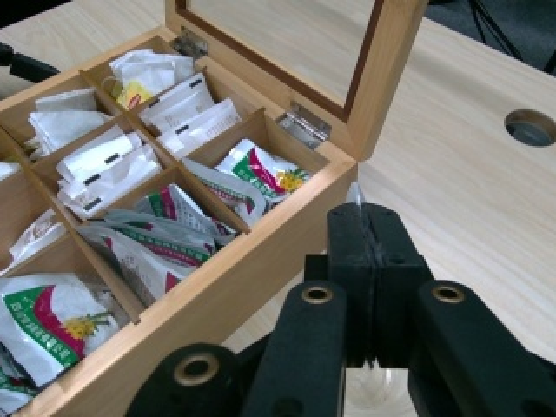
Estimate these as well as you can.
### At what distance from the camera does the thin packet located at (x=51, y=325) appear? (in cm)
18.5 centimeters.

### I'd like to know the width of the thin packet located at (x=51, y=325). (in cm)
5.0 centimeters.

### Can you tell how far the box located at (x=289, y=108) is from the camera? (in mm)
260 millimeters.

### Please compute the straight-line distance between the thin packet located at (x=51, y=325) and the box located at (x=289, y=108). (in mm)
184 millimeters.

